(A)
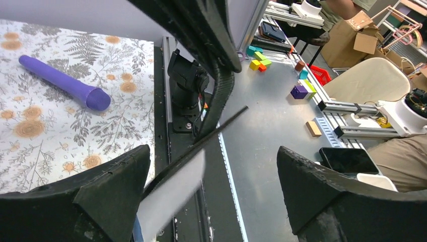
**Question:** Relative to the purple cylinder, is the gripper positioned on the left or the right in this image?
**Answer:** right

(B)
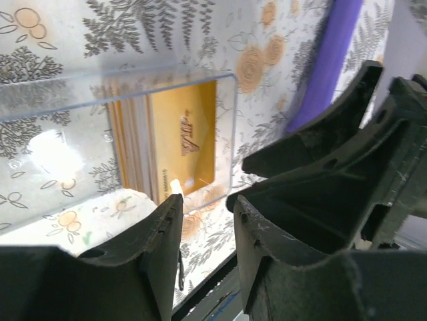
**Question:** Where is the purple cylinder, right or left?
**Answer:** right

